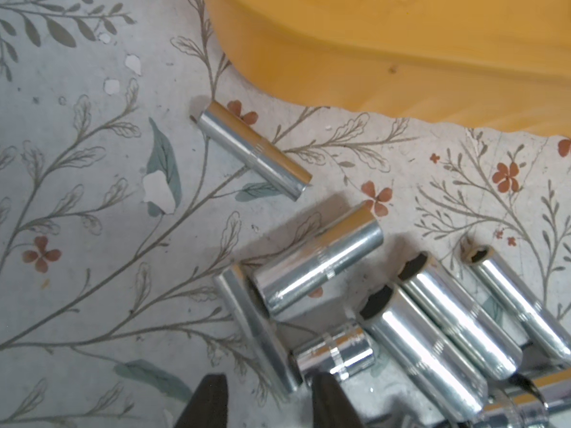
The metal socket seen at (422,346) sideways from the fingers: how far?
right 5.0cm
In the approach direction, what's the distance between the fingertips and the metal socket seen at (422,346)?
about 1.6cm
